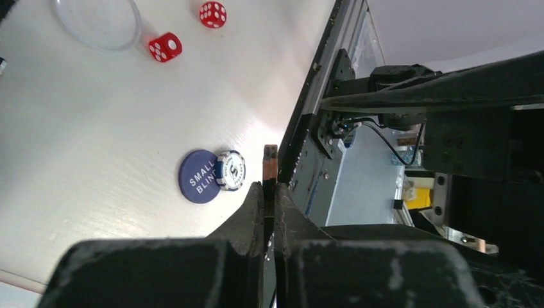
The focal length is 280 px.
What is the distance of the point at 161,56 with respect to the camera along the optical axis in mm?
209

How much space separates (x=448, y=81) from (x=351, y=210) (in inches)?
17.19

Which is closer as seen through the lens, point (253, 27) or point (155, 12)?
point (155, 12)

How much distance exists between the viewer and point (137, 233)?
0.202 metres

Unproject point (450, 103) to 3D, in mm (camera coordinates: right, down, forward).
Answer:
(82, -24, 127)

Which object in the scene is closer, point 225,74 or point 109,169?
point 109,169

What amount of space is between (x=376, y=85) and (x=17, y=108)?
37.6 cm

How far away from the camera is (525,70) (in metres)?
0.115

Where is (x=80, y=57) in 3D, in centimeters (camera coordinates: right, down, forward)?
(-12.2, -6.2, 17.3)

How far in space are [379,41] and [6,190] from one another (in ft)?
2.466

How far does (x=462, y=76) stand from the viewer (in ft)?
0.414

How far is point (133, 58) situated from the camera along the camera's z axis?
200 millimetres

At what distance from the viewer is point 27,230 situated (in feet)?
0.497

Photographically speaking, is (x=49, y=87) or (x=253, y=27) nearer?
(x=49, y=87)

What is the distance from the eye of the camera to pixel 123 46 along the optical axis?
19.4 centimetres

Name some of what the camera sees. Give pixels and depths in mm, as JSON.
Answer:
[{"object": "table", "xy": [115, 141], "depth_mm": 190}]

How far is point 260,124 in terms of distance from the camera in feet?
1.049

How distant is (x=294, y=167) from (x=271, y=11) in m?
0.196
